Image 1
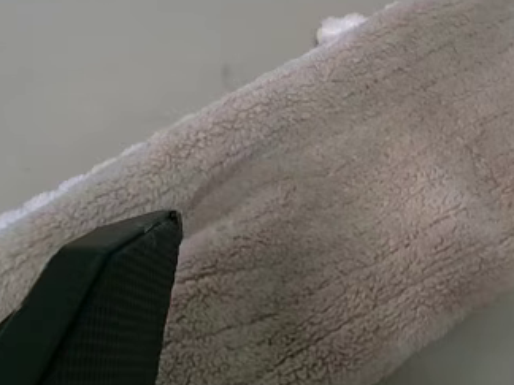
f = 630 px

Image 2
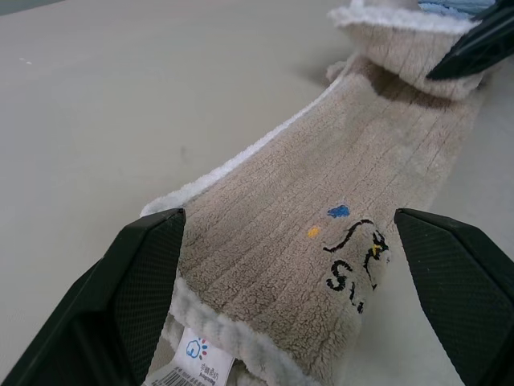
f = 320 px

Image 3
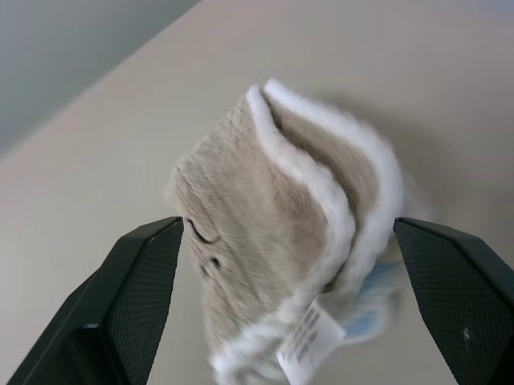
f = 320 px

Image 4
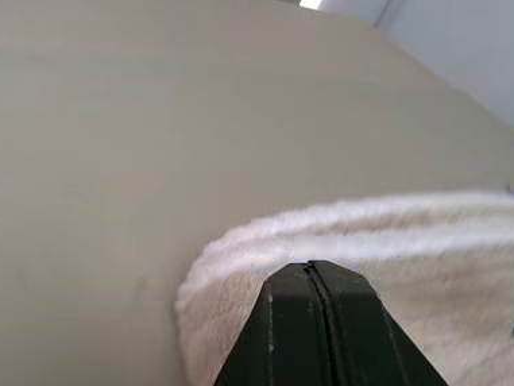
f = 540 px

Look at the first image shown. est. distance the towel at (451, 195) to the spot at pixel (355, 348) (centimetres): 4.4
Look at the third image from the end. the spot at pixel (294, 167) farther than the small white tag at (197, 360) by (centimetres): 5.9
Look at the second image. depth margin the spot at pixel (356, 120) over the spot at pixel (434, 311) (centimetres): 11.4
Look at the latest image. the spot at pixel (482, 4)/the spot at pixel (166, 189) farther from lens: spot at pixel (482, 4)
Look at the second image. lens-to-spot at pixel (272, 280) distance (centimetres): 11.9
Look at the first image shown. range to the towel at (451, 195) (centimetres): 13.9
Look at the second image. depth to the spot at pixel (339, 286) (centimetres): 11.9
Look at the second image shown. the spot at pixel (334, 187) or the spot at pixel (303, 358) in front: spot at pixel (303, 358)
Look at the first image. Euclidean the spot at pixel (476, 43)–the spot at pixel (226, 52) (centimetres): 8.8
